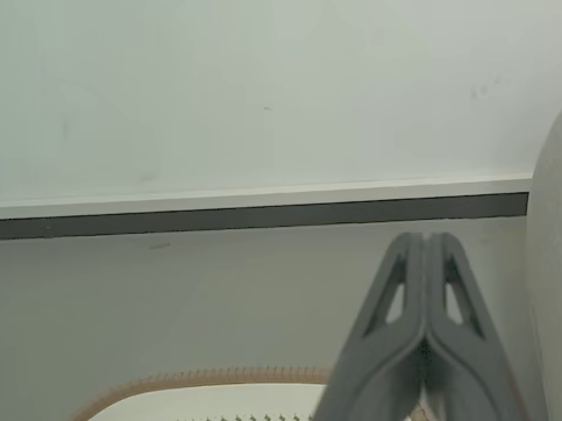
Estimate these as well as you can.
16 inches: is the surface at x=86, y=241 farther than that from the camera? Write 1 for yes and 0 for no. 1
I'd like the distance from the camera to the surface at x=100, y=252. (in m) 0.952 metres
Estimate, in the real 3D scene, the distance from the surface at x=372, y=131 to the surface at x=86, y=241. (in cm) 49.5 centimetres
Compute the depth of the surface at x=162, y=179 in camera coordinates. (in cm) 88.9 centimetres
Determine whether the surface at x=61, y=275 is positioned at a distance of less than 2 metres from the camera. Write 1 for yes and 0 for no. 1
